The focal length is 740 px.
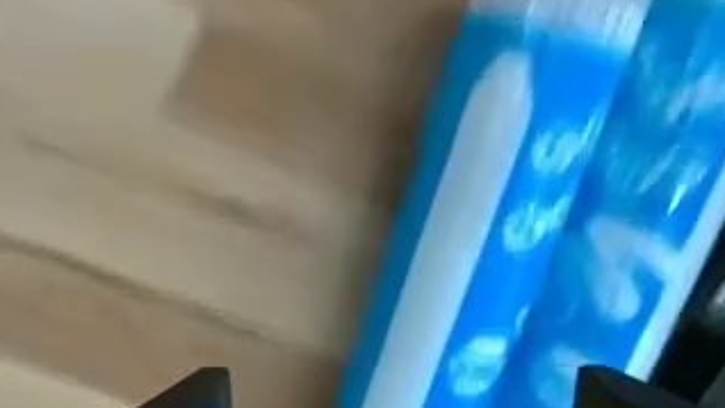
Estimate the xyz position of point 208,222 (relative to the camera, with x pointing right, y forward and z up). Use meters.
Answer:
(-0.051, 0.240, -0.006)

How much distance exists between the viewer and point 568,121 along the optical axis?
0.647 ft

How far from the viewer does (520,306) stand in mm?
212

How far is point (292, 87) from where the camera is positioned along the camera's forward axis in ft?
0.760

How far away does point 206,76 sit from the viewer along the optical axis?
8.93 inches

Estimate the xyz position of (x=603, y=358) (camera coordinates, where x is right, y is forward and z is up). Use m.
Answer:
(0.071, 0.217, -0.046)

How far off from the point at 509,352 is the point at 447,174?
60 millimetres

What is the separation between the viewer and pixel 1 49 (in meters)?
0.216

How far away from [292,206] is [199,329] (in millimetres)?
54

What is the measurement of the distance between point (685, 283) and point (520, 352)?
0.169 ft

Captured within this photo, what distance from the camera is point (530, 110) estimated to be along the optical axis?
195 millimetres

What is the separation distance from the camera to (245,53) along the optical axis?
0.744 feet

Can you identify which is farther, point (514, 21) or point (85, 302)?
point (85, 302)

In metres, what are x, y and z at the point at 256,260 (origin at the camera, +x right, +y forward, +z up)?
(-0.036, 0.246, -0.019)

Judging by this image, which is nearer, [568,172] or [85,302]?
[568,172]

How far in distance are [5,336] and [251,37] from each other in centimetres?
12.9

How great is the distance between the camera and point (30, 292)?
23.7cm

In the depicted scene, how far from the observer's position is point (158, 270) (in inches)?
9.50

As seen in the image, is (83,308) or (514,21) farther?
(83,308)

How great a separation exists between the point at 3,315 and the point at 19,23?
0.309 ft

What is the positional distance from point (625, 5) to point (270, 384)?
0.167 m
